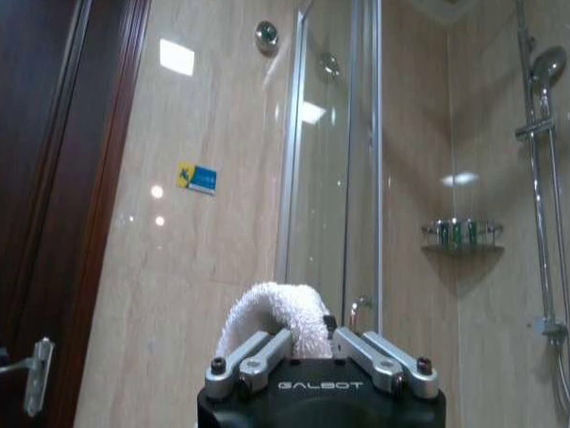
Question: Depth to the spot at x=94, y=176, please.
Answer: 88 centimeters.

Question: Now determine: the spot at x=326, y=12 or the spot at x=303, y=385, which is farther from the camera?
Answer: That would be the spot at x=326, y=12.

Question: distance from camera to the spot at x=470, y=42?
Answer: The camera is 143 centimeters from the spot at x=470, y=42.

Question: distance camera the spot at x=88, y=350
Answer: The camera is 79 centimeters from the spot at x=88, y=350.

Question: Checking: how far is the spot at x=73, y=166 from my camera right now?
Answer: Close to 95 centimeters.

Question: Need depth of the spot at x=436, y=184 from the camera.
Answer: That's 136 centimeters.

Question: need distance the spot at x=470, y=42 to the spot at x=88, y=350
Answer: They're about 175 centimeters apart.

